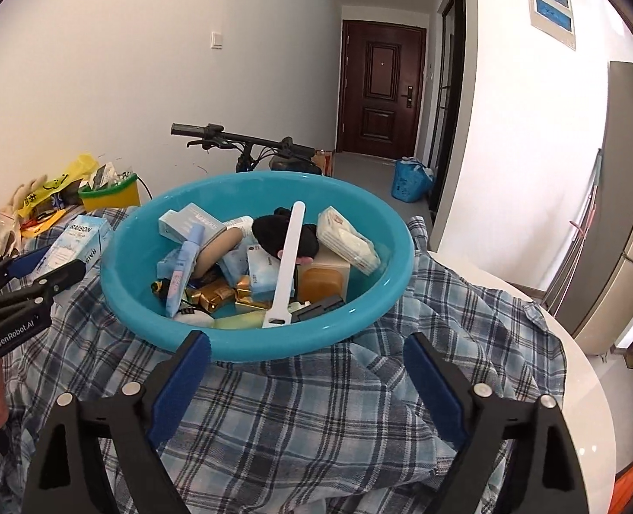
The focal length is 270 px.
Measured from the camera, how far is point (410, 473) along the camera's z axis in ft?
0.43

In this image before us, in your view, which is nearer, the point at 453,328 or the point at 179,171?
the point at 453,328

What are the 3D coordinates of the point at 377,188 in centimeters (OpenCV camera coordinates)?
(66.0, -73.3, 275.7)

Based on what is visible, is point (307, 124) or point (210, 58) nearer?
point (210, 58)

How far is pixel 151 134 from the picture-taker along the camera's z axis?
82.0 cm

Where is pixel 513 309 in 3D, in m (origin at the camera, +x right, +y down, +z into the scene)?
(0.306, 0.079, 0.322)

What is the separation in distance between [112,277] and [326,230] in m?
0.21

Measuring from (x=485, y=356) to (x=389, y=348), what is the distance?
10.7 centimetres

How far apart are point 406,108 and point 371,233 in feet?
12.74

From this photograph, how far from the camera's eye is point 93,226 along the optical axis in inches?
6.95

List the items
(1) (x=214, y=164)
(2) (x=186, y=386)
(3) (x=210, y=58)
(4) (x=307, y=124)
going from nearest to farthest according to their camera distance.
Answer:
(2) (x=186, y=386)
(3) (x=210, y=58)
(1) (x=214, y=164)
(4) (x=307, y=124)

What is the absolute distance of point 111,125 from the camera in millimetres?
622

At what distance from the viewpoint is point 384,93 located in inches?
129.02

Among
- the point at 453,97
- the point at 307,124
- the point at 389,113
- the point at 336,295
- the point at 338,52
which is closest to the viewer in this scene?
the point at 336,295

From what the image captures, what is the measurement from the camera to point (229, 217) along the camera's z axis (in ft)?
1.36

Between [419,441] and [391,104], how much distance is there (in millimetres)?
4101

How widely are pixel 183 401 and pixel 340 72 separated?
4.25m

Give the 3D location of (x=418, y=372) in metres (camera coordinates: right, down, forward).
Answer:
(0.038, 0.042, 0.086)

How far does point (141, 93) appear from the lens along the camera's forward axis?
690mm

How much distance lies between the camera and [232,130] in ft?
4.45

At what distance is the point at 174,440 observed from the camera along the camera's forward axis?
0.536ft

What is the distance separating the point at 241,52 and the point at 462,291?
1610mm

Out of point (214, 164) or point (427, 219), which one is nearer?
point (214, 164)
